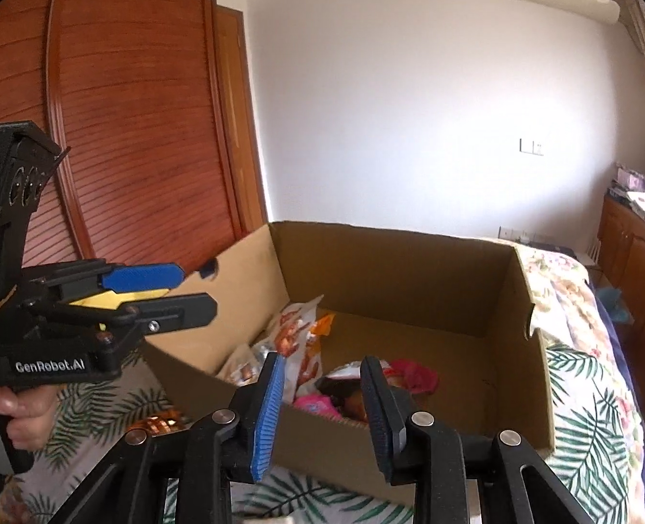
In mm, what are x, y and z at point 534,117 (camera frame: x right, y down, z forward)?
(1277, -906, 1300)

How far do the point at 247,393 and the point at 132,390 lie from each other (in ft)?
1.022

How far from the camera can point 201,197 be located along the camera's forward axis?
1.094 m

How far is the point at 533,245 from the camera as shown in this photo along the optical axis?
5.283 ft

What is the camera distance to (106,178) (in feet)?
2.302

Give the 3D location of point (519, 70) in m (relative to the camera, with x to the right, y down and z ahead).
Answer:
(1.166, -1.177, 1.203)

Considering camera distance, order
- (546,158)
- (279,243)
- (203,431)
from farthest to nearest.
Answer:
1. (546,158)
2. (279,243)
3. (203,431)

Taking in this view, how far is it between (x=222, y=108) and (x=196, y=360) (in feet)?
3.757

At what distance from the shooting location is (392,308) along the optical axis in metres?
0.360

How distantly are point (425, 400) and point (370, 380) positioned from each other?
20.3 cm

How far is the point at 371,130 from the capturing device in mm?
1810

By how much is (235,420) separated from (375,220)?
2.103 meters

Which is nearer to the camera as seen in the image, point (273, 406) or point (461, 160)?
point (273, 406)

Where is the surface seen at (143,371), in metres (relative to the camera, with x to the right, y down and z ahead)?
(-0.234, 0.138, 0.317)

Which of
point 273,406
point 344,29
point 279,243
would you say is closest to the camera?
point 273,406

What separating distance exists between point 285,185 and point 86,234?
1735mm

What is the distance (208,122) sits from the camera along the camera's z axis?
105.1 centimetres

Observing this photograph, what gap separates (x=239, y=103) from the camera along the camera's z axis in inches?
73.55

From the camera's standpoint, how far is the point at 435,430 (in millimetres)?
65

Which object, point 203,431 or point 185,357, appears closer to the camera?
point 203,431

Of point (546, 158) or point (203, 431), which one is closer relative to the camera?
point (203, 431)

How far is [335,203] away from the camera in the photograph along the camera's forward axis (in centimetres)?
217.7

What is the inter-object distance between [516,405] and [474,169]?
6.019 feet
